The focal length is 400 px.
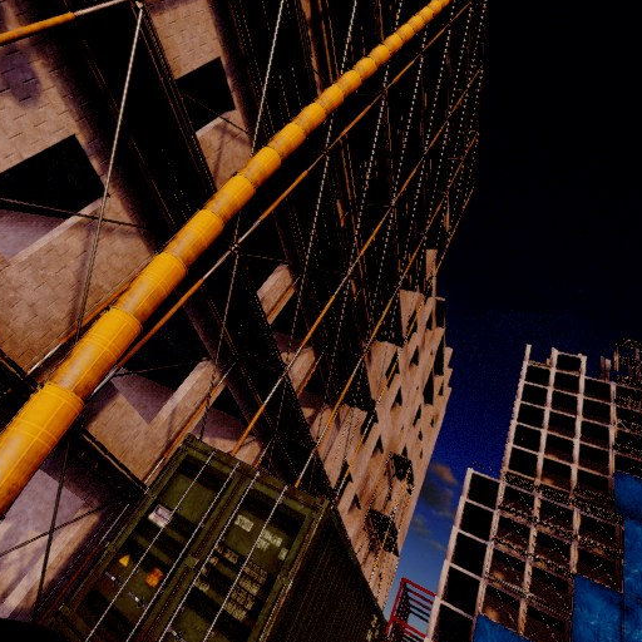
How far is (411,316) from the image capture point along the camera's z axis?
30396mm

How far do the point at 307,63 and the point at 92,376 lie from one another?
7.84 meters

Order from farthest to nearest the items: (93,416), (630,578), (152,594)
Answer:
(630,578), (93,416), (152,594)

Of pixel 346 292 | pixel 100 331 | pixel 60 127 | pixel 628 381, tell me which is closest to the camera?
pixel 100 331

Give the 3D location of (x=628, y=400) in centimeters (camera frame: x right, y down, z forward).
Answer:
(4460, 1124, 6370)

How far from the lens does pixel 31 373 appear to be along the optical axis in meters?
6.08

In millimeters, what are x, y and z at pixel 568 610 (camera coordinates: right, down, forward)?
(24877, 29073, 45563)

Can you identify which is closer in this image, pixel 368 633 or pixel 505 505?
pixel 368 633

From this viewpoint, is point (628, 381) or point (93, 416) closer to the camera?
point (93, 416)

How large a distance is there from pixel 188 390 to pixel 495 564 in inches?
2281

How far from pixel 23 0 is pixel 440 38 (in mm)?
17185

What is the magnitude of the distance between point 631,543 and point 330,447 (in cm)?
4755

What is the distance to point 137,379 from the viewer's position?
53.8 feet

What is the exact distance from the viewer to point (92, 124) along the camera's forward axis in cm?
617

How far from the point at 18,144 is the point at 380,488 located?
30446 mm

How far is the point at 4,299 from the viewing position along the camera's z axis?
5673mm

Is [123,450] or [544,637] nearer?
[123,450]

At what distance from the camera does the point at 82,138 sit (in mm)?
6089

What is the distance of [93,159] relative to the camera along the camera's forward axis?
20.8 feet

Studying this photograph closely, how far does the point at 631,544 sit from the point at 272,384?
2187 inches

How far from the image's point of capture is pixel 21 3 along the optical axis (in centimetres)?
492

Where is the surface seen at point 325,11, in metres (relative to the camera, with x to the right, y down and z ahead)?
(0.12, -8.94, 10.95)

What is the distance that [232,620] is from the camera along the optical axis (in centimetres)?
448
